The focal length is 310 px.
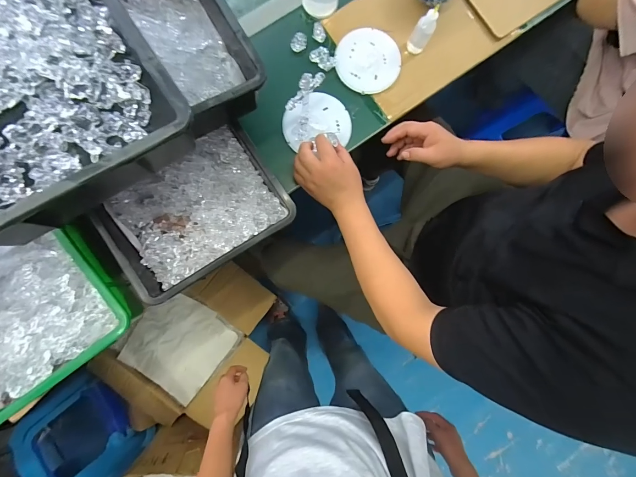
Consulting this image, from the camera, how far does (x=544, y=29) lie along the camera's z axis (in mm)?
985

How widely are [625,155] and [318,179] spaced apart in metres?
0.40

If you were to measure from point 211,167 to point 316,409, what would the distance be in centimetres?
46.7

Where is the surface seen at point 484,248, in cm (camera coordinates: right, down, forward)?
(28.1, 1.7, 51.8)

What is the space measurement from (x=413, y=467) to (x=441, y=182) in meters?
0.58

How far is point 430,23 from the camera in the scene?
22.66 inches

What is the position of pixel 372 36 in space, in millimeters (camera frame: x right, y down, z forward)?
(113, -415, 629)

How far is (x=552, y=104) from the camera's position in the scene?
1023 millimetres

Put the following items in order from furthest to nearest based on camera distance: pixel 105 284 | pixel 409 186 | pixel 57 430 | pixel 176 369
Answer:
pixel 57 430
pixel 176 369
pixel 409 186
pixel 105 284

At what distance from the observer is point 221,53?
19.57 inches

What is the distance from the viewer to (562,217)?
433 mm

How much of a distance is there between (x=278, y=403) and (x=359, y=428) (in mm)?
172

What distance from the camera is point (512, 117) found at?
118.3cm

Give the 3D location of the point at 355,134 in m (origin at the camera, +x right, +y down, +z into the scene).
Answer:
(0.076, -0.208, 0.613)

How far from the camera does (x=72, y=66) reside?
351 millimetres

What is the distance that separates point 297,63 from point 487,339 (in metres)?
0.60

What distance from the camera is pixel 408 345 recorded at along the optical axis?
0.47m

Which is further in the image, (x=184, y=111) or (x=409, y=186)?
(x=409, y=186)

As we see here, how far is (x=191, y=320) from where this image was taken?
1.04 m

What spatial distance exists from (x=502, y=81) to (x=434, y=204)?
0.78m

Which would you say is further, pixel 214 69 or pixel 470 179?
pixel 470 179

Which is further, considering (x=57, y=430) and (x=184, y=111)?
(x=57, y=430)

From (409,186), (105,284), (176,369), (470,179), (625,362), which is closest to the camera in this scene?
(625,362)
